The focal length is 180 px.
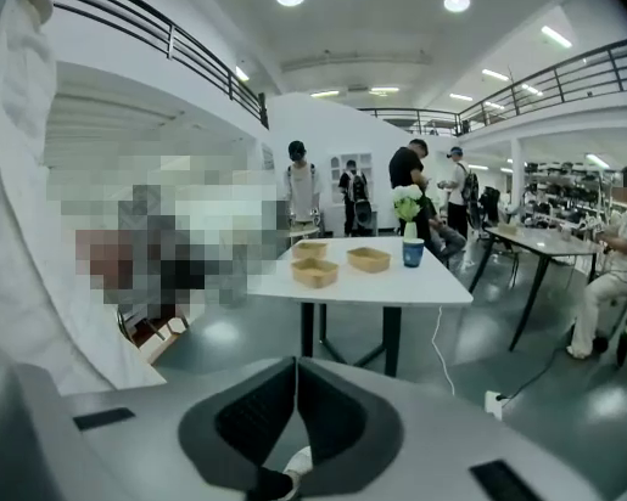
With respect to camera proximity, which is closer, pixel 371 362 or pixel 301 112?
pixel 371 362

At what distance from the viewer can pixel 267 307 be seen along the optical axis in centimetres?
185.9

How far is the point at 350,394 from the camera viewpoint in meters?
0.060

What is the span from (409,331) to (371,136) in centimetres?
414.6

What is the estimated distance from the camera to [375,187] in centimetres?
409.3

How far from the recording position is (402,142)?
148.98 inches

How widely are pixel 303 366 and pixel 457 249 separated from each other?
2.489 metres

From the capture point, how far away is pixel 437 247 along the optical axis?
191.0 centimetres

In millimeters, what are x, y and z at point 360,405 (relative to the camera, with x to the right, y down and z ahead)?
(18, 56, 53)

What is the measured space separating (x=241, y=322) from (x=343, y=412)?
5.950 feet

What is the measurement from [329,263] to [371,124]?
450.6cm

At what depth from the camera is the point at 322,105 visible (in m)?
3.775

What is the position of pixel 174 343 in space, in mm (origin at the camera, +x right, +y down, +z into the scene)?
(-1284, 847, 1304)

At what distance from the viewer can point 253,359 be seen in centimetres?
116.9

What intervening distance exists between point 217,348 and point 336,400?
5.341 ft

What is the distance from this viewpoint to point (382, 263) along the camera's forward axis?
1.998ft

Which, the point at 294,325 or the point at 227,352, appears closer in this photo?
the point at 227,352

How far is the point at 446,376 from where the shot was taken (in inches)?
33.26

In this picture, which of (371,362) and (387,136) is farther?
(387,136)

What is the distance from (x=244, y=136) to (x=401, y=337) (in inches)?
155.96

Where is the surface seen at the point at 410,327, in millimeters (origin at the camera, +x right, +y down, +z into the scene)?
(792, 605, 1317)

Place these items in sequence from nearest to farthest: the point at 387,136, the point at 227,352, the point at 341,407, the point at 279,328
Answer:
the point at 341,407 < the point at 227,352 < the point at 279,328 < the point at 387,136

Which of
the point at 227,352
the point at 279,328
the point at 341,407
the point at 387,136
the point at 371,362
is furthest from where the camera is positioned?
the point at 387,136
